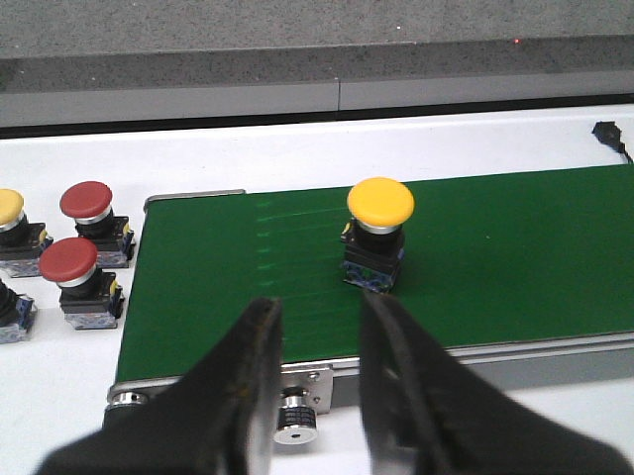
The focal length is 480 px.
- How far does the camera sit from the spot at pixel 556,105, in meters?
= 0.582
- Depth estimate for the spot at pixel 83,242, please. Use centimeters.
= 34.4
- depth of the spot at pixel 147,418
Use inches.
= 2.6
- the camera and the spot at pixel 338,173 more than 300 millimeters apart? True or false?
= True.
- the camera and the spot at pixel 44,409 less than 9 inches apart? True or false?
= False.
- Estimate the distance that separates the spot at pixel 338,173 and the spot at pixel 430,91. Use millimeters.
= 153
